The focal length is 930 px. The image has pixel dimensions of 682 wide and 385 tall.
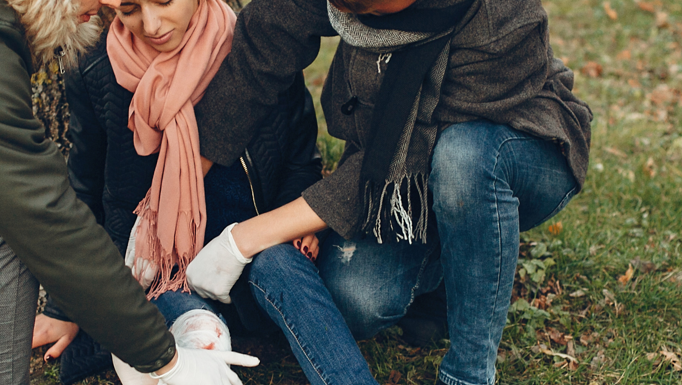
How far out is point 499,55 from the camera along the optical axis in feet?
7.88

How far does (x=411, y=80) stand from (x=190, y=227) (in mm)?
784

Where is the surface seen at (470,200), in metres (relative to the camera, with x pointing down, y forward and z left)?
(0.02, 2.42, -0.33)

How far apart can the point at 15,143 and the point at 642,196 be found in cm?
266

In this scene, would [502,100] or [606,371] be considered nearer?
[502,100]

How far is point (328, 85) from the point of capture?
271 centimetres

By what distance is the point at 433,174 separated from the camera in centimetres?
246

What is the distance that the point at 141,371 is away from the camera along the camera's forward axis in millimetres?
2209

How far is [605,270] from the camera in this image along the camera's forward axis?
132 inches

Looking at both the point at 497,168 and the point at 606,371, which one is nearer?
the point at 497,168

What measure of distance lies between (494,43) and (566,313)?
3.74 feet

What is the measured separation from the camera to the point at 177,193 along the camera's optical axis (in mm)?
2662

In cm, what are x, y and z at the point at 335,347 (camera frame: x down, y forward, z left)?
(40, 240, 2)

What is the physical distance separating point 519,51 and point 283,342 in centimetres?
120

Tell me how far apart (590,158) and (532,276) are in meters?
1.21

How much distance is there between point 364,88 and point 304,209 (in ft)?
1.22

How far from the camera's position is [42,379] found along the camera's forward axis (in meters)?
2.78

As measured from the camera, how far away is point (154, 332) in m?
2.16

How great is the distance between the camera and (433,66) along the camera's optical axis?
242cm

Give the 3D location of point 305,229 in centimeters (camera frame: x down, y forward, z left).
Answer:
(10, 257, 10)
